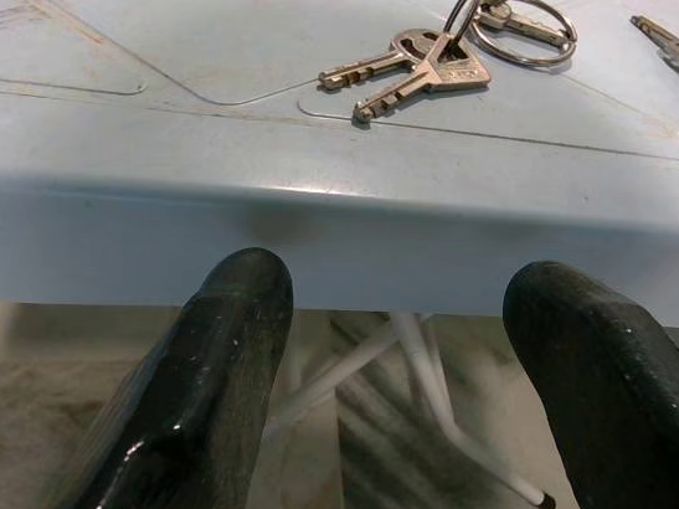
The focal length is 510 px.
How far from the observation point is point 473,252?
0.125m

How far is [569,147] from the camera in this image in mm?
145

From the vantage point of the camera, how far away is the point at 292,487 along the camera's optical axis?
31.60 inches

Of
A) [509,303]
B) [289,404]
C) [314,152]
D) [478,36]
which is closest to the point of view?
[509,303]

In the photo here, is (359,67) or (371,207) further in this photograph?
(359,67)

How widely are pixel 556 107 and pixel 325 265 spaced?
3.81 inches

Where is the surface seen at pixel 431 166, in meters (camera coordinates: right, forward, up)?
(0.024, 0.127, 0.022)

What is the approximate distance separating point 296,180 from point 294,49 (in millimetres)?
61

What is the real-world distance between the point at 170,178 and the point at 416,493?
2.700 feet

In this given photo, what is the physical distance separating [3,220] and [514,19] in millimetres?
181

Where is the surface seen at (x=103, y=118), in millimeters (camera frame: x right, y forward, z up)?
(-55, 120, 32)

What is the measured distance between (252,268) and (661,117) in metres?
0.155

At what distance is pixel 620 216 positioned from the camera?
0.416 ft

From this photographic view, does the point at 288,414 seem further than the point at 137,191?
Yes

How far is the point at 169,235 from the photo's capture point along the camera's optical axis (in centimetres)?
11.5

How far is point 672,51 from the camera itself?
0.204 m

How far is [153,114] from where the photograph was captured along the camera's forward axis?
4.88 inches

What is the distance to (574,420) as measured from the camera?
0.248 ft

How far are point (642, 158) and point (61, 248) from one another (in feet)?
0.526

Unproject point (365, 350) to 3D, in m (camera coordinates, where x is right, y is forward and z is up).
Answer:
(0.033, 0.628, -0.118)

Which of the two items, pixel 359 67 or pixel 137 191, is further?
pixel 359 67

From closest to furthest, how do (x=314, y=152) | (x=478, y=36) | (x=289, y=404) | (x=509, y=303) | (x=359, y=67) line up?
(x=509, y=303), (x=314, y=152), (x=359, y=67), (x=478, y=36), (x=289, y=404)

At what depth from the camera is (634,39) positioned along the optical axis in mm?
211
